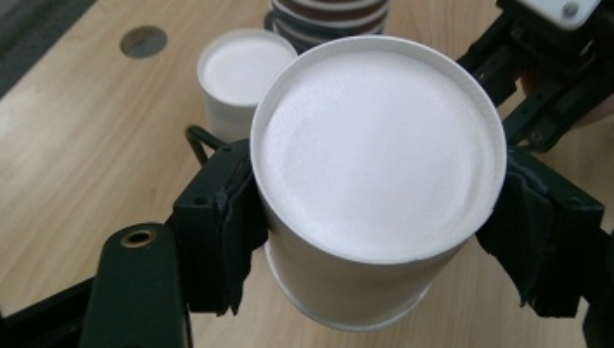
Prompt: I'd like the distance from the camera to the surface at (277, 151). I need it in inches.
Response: 3.2 in

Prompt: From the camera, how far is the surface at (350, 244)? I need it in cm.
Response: 7.2 cm

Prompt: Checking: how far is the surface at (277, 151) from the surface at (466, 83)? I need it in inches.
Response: 1.8 in

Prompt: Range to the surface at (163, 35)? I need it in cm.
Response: 41.5 cm

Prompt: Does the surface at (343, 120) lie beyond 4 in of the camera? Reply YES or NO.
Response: NO

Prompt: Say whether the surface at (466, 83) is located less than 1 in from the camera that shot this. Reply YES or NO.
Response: NO

